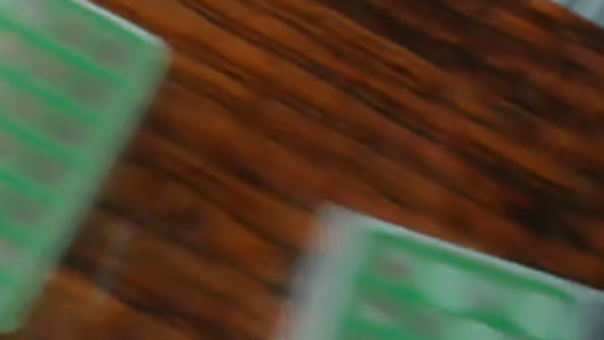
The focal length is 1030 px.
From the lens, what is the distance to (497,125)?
533mm

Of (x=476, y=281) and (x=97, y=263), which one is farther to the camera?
(x=97, y=263)

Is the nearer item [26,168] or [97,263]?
[26,168]

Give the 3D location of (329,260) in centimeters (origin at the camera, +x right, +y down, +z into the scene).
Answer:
(1.4, 4.5, 52.6)

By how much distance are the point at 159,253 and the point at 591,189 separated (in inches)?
8.68

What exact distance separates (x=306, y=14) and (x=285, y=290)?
0.457 ft

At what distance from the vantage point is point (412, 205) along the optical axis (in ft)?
1.741

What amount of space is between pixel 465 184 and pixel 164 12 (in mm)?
175

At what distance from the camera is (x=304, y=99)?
52.4cm

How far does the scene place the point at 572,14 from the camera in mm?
535

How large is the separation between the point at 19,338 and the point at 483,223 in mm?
239

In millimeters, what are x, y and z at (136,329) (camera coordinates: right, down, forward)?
(-83, 79, 521)

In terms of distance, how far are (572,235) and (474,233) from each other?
0.050 meters

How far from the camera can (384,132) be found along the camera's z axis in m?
0.528

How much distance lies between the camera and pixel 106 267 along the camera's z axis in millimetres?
518

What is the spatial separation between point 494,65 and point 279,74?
0.361 feet

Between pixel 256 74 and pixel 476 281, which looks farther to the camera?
pixel 256 74

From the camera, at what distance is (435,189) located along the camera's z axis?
532mm

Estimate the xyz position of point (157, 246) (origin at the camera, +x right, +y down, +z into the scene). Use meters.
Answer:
(-0.072, 0.038, 0.520)

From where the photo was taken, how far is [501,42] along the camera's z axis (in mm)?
532

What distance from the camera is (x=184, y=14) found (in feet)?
1.694
